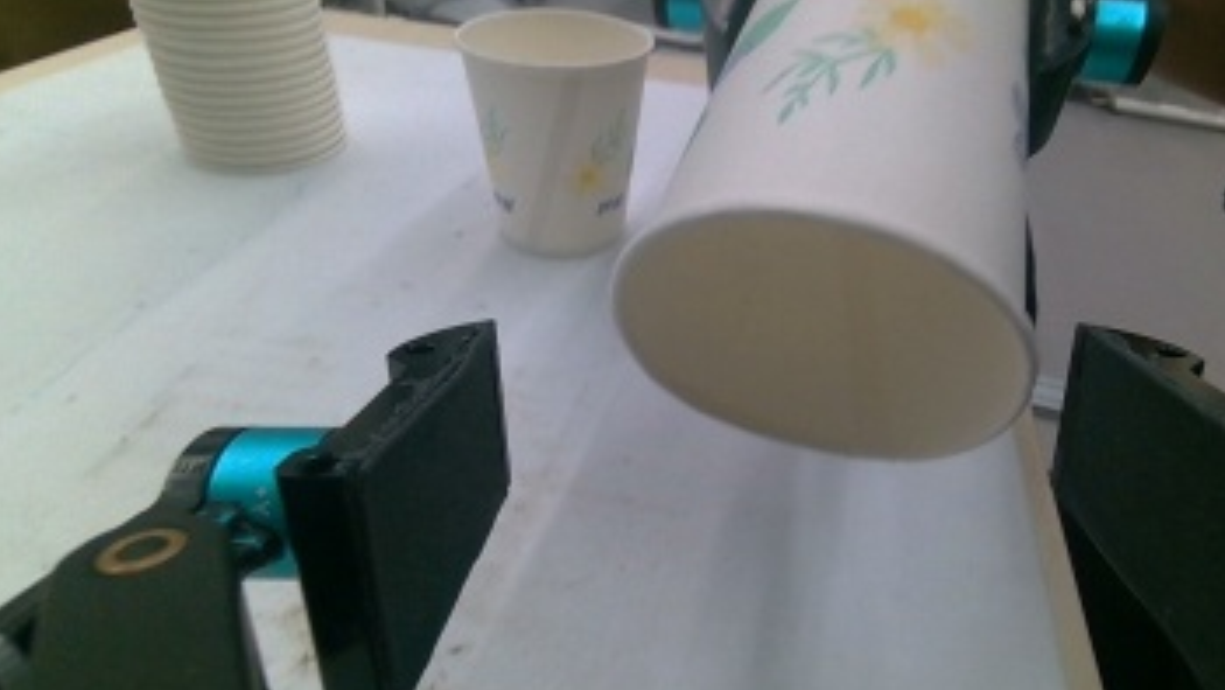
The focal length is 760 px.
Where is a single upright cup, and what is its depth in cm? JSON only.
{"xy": [561, 127], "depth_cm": 27.4}
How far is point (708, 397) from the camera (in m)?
0.124
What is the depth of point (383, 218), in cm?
32.8
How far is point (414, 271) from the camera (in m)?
0.298
